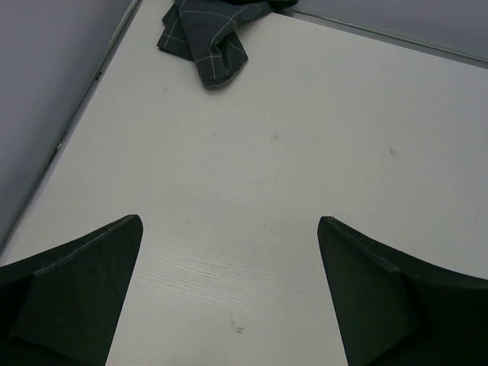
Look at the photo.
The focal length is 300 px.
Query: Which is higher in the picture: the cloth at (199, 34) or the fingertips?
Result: The cloth at (199, 34)
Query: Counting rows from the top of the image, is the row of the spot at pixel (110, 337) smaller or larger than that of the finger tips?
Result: Larger
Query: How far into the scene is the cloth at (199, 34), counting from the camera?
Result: 0.468 meters
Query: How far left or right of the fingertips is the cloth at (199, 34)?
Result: Left by 0.062 meters
